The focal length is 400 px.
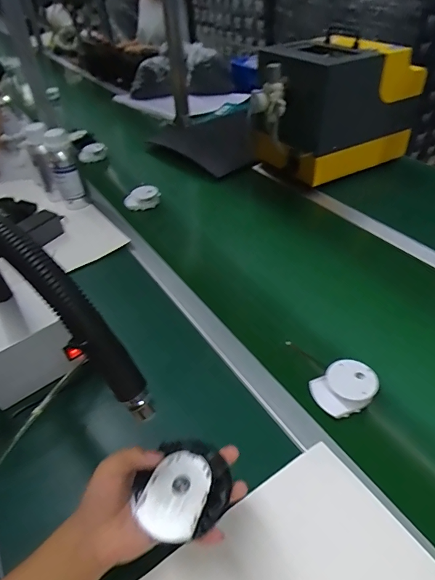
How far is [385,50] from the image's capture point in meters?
0.880

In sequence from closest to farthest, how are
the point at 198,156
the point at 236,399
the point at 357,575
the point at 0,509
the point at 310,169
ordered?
the point at 357,575 → the point at 0,509 → the point at 236,399 → the point at 310,169 → the point at 198,156

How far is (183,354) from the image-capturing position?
77.4 cm

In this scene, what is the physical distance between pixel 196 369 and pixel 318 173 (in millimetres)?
552

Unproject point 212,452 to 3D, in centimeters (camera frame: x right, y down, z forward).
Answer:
(-0.5, 17.1, 41.6)

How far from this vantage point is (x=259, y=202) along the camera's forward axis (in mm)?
1042

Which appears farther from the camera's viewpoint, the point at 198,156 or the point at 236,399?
the point at 198,156

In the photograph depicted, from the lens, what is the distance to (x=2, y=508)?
540 millimetres

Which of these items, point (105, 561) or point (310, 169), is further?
point (310, 169)

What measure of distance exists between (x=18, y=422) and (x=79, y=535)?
0.211 meters

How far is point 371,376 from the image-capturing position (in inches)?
21.10

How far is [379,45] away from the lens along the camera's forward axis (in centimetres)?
90.0

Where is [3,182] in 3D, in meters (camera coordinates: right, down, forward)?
(-0.587, -0.295, 1.088)

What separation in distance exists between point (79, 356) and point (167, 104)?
1444mm

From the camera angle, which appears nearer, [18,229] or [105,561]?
[105,561]

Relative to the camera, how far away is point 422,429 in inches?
33.85

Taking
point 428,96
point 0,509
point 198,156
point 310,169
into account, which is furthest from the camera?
point 428,96

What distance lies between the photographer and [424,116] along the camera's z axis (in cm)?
223.3

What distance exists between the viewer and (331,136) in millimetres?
923

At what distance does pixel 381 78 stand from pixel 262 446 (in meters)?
0.850

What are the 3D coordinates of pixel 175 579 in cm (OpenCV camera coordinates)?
(-4.4, 30.3, 41.5)

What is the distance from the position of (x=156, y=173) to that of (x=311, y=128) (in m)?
0.623

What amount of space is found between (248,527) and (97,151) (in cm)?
107.0
